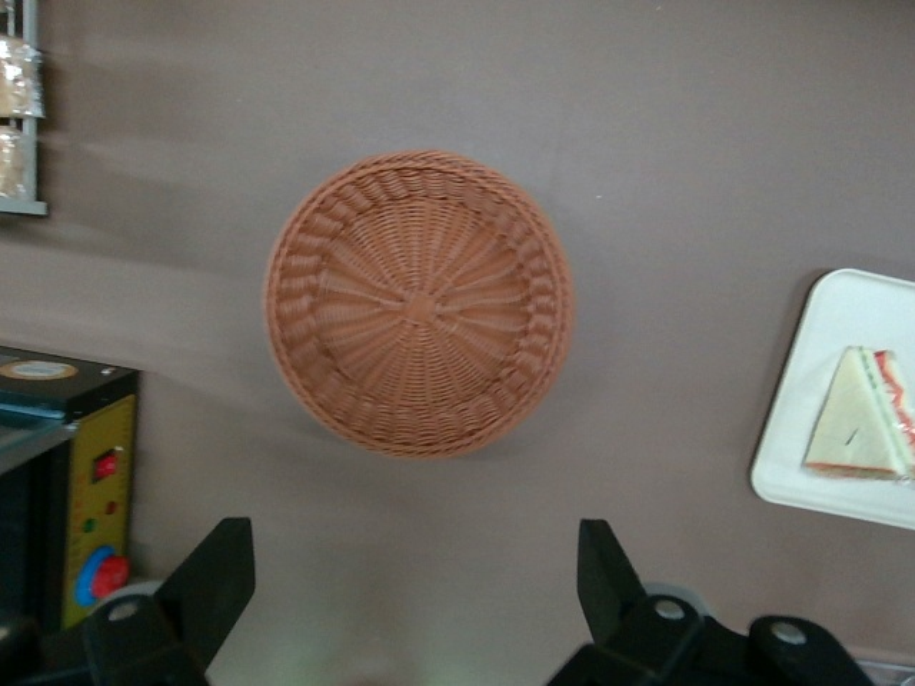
**How far is the fingertip position from the basket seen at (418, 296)? Round it.**
about 42 cm

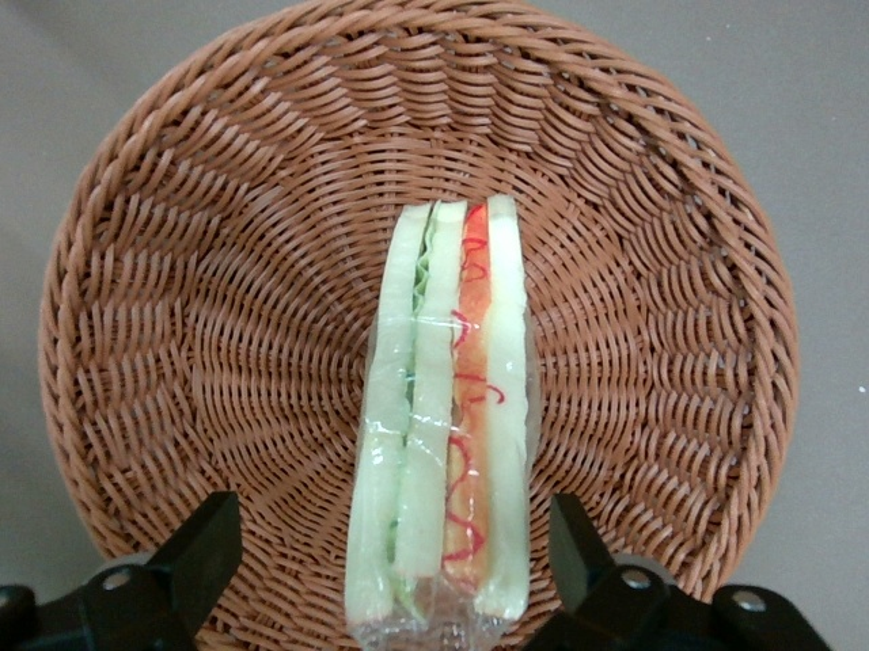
**How far is the fingertip position from the basket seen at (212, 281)? Round it.**
about 14 cm

